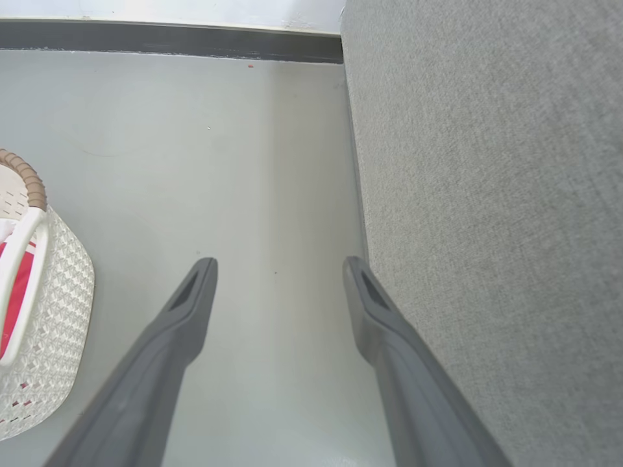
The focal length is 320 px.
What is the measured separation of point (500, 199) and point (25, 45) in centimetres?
69.1

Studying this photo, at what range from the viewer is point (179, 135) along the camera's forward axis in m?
0.44

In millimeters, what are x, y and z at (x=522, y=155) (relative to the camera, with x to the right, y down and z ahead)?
(81, -30, 126)

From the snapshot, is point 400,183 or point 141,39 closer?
point 400,183

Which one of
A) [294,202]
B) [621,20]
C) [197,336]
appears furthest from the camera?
[294,202]

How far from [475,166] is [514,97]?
3.0cm

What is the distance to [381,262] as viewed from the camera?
0.765 feet

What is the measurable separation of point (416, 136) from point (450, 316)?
0.11 meters

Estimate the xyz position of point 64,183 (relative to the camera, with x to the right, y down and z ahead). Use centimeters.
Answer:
(-31.1, -6.4, 37.7)

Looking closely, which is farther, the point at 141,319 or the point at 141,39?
the point at 141,39

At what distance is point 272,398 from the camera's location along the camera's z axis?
0.991ft

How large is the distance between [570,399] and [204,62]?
23.01 inches

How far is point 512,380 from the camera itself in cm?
11.7

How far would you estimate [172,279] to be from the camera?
34.3 centimetres

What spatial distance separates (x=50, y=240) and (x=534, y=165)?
299 mm

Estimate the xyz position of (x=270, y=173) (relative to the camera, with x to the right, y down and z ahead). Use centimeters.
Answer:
(-5.5, -8.0, 42.7)

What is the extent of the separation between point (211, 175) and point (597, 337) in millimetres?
401

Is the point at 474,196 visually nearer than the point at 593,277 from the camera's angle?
No

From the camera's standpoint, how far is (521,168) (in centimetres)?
12.6

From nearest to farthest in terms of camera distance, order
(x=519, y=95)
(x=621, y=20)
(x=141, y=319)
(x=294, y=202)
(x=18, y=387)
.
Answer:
1. (x=621, y=20)
2. (x=519, y=95)
3. (x=18, y=387)
4. (x=141, y=319)
5. (x=294, y=202)

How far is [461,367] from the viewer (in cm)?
14.2

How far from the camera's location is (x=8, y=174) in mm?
228

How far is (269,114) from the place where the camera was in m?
0.47
